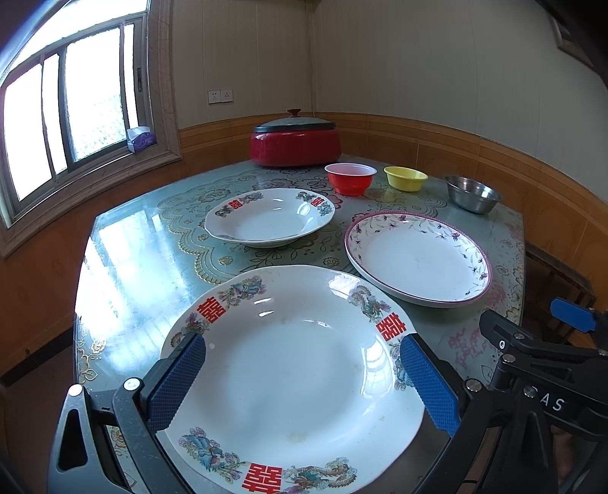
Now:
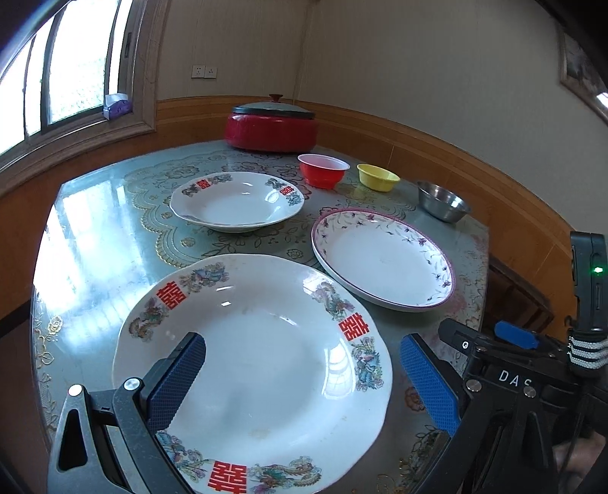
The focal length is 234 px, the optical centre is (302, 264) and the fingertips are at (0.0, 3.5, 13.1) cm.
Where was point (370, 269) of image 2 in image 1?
[405, 269]
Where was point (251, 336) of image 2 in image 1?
[290, 344]
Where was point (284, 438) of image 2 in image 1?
[321, 441]
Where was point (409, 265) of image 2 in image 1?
[444, 261]
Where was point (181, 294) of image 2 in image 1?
[221, 308]
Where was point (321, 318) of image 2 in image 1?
[358, 321]
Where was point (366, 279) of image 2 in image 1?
[402, 279]
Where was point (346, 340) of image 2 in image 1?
[384, 340]
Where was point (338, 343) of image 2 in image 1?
[375, 342]
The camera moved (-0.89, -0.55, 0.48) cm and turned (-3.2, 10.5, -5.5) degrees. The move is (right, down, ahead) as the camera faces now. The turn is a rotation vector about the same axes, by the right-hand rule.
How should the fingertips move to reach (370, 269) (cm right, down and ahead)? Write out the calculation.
Same point in image 1: (405, 269)
Lens distortion: too large to triangulate
Depth: about 29.0 cm
Right of the camera: about 8.6 cm
Down from the camera: about 0.5 cm
From the fingertips = (right, down, depth) - fingertips = (8.6, 0.5, 29.0) - (0.0, 3.5, 13.1) = (8.6, -3.0, 15.9) cm
If I closed now, would that point be between the fingertips? no
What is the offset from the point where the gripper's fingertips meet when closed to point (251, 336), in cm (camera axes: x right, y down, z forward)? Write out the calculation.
Same point in image 1: (290, 344)
Lens distortion: too large to triangulate
Depth: about 18.8 cm
Right of the camera: about -4.4 cm
Down from the camera: about 6.1 cm
From the fingertips = (right, down, depth) - fingertips = (-4.4, 6.1, 18.8) - (0.0, 3.5, 13.1) = (-4.4, 2.6, 5.7) cm
If I closed now, would that point be between the fingertips? no
